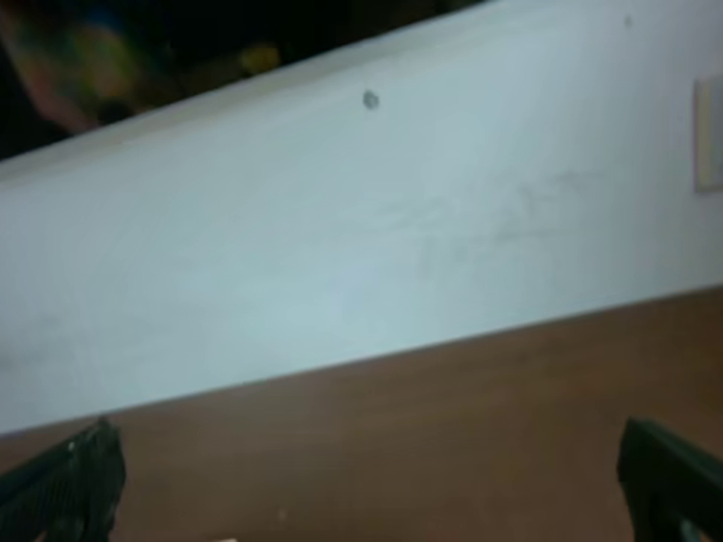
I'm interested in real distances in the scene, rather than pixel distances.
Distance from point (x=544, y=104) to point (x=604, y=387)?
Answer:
roughly 11.9 inches
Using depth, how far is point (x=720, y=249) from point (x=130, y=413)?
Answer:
roughly 32.0 inches
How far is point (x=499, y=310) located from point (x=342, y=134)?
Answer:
roughly 11.7 inches
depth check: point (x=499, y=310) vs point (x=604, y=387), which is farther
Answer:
point (x=499, y=310)
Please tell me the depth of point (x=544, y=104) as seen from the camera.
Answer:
roughly 20.4 inches
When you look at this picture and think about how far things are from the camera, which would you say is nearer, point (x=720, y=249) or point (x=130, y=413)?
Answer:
point (x=720, y=249)
